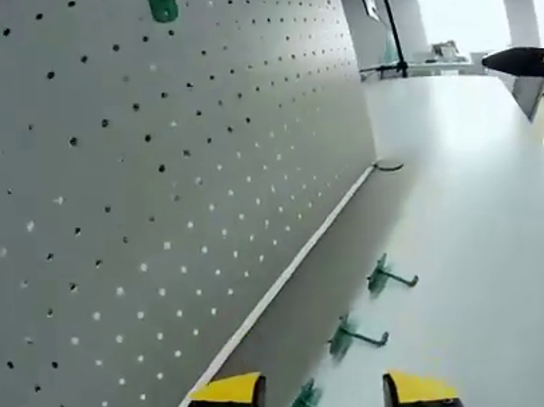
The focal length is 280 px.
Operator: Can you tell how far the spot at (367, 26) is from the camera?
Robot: ~164.8 in
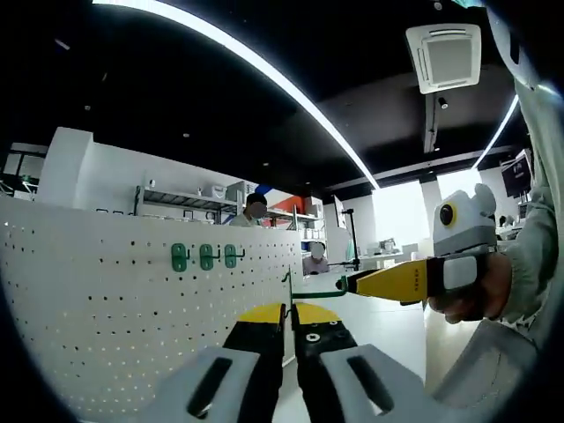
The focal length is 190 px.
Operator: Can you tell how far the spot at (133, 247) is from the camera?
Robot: ~7.5 in
